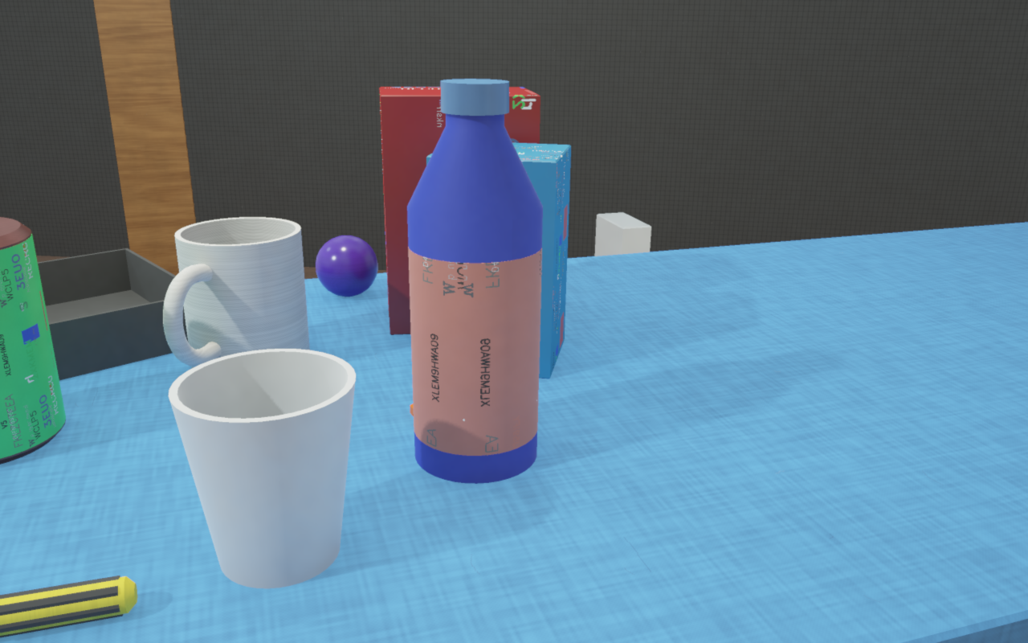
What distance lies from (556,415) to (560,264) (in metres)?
0.10

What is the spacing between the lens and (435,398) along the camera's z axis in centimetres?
39.3

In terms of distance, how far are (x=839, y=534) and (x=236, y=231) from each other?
39.6 centimetres

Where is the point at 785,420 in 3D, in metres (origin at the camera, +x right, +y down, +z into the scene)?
(0.150, 0.055, 0.469)

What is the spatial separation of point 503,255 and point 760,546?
16.5 cm

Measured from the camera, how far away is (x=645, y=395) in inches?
19.60

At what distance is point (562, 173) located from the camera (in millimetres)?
503

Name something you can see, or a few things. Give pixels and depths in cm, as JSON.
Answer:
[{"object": "ball", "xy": [346, 266], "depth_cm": 63.7}, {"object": "mug", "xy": [237, 289], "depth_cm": 48.8}]

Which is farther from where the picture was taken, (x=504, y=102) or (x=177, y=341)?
(x=177, y=341)

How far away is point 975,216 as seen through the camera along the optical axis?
12.138 feet

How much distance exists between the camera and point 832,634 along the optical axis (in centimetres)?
30.6

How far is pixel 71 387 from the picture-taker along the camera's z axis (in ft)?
1.63

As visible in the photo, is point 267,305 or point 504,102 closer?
point 504,102

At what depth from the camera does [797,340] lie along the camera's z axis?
0.59 meters

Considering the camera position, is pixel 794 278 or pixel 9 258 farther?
pixel 794 278

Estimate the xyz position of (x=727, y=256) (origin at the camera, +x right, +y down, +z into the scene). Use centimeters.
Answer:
(20.0, -6.1, 79.1)

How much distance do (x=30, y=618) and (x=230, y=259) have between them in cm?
23.2

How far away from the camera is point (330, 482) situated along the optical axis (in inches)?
12.67
